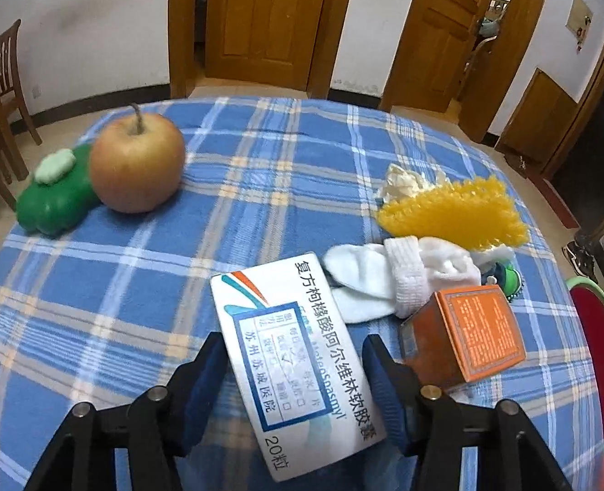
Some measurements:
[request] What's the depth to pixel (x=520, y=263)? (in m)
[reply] About 0.206 meters.
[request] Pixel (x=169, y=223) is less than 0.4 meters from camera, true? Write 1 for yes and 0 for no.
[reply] 1
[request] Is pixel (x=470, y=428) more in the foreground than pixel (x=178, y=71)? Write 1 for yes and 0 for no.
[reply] 1
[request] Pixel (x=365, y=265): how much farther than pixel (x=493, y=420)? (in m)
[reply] Looks like 0.089 meters.
